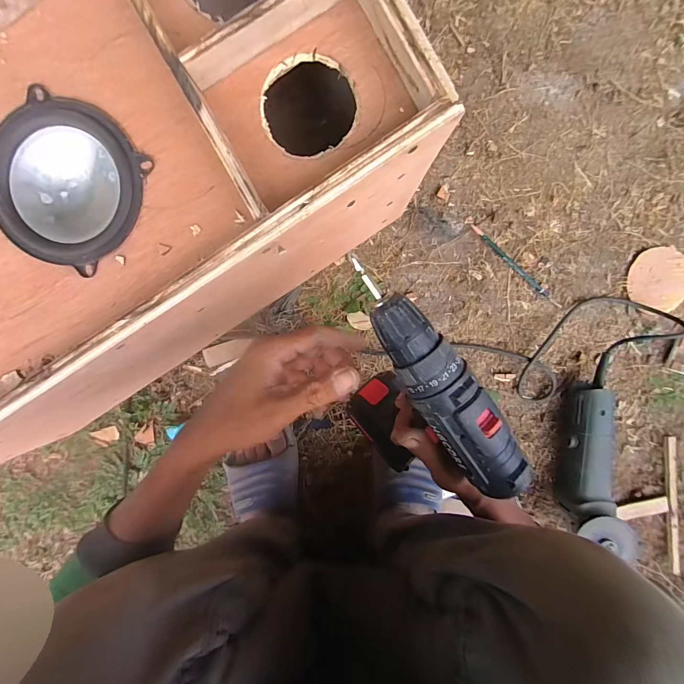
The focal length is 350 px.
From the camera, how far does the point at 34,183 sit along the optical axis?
0.291m

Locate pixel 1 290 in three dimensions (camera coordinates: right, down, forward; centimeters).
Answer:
(-28.7, -4.4, 29.6)

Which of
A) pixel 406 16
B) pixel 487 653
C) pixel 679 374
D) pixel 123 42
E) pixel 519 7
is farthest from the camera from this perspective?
pixel 679 374

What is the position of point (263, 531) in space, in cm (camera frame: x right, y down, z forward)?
(-9.5, 23.0, 42.9)

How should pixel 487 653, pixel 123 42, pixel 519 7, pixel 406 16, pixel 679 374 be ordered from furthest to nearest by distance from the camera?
pixel 679 374
pixel 519 7
pixel 123 42
pixel 406 16
pixel 487 653

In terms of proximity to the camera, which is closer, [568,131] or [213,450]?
[213,450]

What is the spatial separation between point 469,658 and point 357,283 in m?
0.447

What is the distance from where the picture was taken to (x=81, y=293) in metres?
0.295

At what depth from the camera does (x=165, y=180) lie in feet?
0.933

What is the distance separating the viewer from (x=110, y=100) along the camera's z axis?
0.277 meters

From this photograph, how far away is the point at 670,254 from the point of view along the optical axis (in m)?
0.556

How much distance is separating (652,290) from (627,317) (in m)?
0.052

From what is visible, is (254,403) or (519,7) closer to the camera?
(254,403)

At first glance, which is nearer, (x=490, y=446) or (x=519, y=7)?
(x=490, y=446)

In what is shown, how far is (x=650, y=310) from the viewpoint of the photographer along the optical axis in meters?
0.564

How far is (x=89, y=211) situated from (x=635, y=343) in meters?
0.757

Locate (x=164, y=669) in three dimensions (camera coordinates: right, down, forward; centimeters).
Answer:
(-9.3, 17.1, 18.4)

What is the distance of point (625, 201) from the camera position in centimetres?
54.5

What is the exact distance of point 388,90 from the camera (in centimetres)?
27.0

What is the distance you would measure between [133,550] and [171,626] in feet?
0.395

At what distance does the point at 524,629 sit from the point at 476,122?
59.7cm

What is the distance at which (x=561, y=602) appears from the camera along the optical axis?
0.181 m

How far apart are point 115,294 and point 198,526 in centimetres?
47.7
